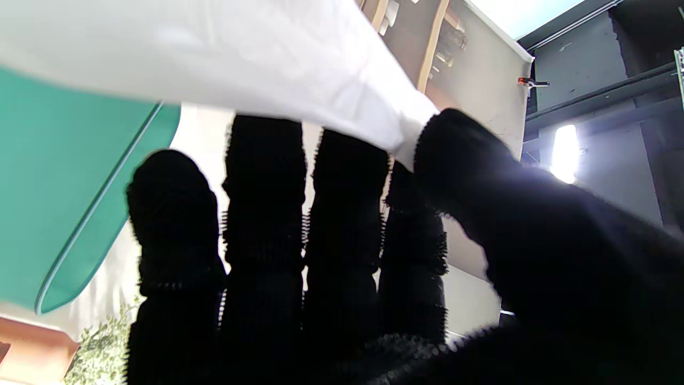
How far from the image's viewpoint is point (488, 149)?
68mm

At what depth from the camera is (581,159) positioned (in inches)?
88.67

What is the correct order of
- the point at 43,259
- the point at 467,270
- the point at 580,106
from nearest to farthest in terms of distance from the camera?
the point at 43,259, the point at 467,270, the point at 580,106

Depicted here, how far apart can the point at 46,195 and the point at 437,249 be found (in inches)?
11.69

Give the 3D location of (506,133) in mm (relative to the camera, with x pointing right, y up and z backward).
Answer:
(665, 218, -1107)

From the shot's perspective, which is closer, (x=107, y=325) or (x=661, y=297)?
(x=661, y=297)

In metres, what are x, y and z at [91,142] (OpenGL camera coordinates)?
(-0.213, 0.043, -0.255)

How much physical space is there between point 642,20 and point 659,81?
757 millimetres

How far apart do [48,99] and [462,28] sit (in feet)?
4.038

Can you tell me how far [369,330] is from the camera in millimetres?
89

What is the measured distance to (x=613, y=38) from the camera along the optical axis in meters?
2.379

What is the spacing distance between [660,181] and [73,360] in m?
3.003

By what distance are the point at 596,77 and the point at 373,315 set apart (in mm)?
3357

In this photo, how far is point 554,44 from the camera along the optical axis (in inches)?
108.42

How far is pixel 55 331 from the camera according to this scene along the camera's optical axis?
1.549 ft

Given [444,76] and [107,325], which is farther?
[444,76]

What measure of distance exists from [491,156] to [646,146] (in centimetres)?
284.5

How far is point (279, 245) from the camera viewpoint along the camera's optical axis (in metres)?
0.090

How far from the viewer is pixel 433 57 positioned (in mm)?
966

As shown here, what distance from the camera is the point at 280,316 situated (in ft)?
0.287

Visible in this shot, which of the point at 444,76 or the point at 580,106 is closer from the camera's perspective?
the point at 444,76

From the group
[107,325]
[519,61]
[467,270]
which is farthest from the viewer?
[519,61]

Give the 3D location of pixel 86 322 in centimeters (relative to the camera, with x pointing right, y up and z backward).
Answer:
(-42.0, -22.5, -49.4)
